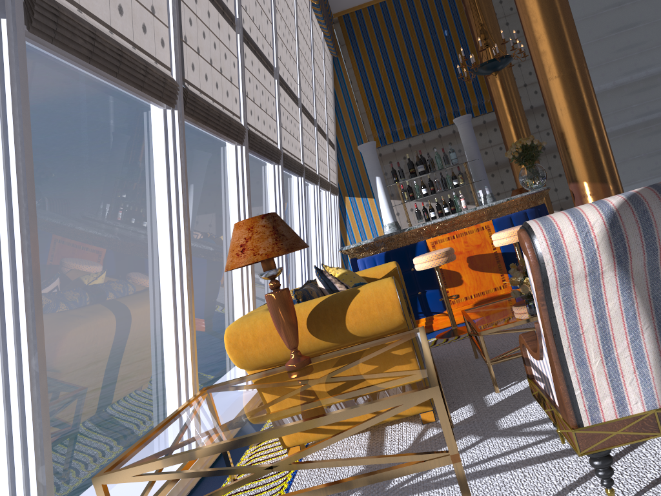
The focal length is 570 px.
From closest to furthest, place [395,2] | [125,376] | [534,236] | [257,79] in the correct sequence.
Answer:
[534,236], [257,79], [395,2], [125,376]

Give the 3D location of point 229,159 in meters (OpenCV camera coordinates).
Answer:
(-0.86, -0.71, 4.33)

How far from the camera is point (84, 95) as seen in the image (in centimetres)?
2201

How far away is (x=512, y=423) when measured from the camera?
9.22ft

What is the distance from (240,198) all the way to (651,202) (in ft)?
12.4

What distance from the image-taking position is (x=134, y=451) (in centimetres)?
308

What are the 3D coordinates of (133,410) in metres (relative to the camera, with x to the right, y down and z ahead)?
(-7.43, 5.56, 20.38)

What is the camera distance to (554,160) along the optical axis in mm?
11979

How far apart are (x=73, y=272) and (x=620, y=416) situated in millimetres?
20447

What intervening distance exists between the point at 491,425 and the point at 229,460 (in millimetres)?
1401

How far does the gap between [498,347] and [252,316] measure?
2068 mm

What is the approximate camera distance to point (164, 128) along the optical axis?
345cm

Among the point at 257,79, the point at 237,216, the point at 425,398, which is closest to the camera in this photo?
the point at 425,398

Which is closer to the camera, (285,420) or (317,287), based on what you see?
(285,420)

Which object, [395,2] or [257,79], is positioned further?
[395,2]

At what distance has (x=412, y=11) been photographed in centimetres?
1198

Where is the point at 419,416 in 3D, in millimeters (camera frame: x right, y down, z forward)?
(446, 937, 3312)

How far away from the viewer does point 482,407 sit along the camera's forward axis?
3.15 meters

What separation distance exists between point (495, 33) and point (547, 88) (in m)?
4.86

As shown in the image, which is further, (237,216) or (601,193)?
(601,193)

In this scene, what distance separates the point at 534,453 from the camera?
2.41 meters

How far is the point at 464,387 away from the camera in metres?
3.59

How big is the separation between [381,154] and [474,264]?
699cm
